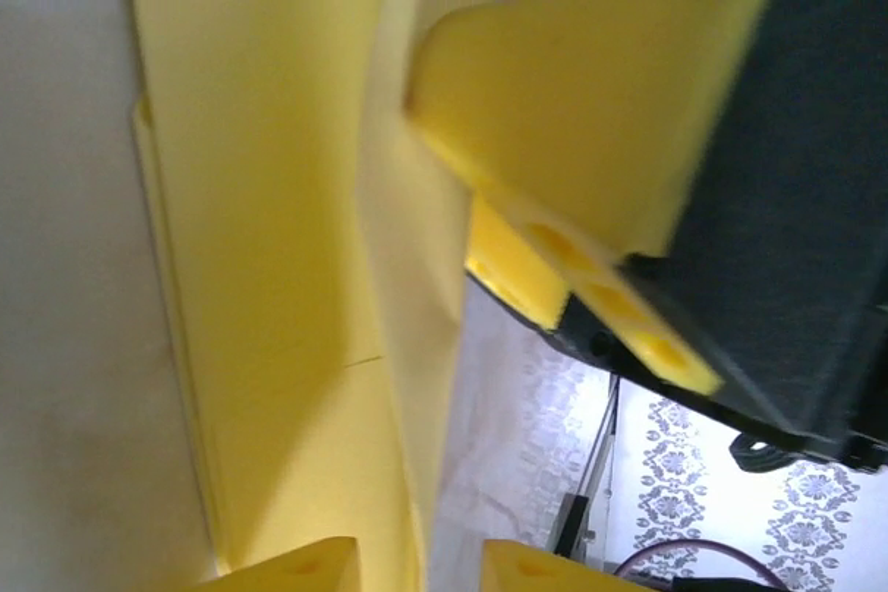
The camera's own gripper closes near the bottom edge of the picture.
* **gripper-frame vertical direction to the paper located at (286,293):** up
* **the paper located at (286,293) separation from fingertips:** 5.0 centimetres
